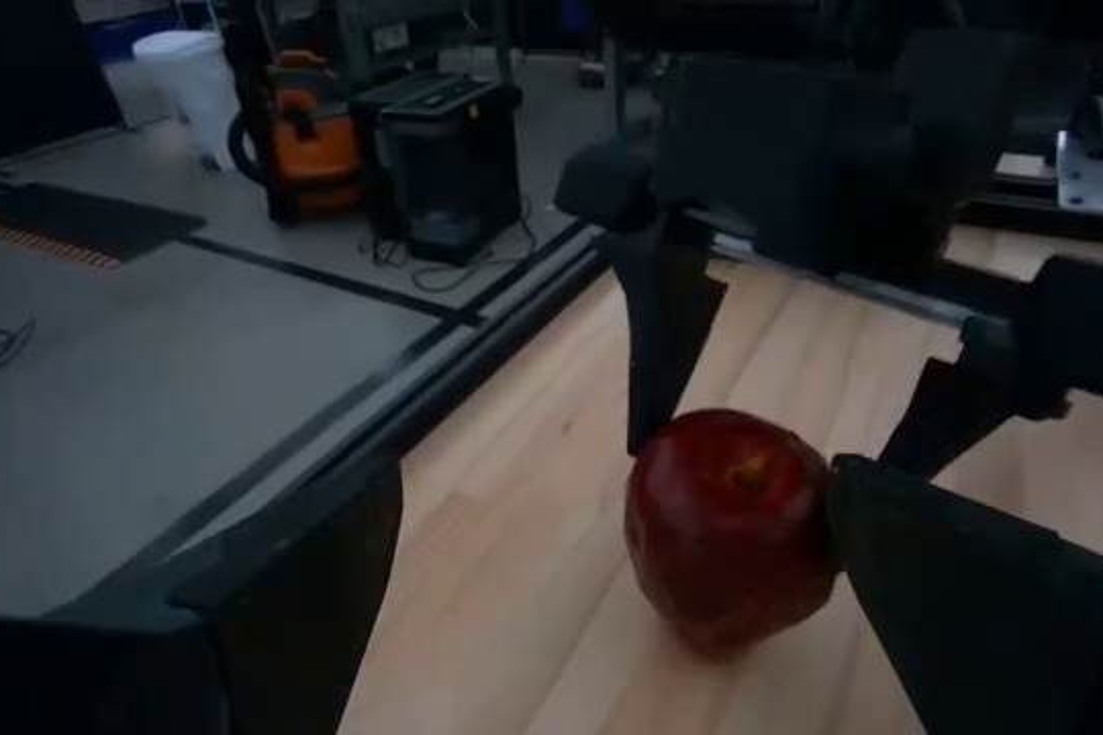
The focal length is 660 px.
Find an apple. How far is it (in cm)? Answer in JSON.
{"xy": [728, 529], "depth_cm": 19.6}
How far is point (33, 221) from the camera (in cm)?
292.0
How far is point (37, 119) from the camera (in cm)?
358.1
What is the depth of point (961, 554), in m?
0.077
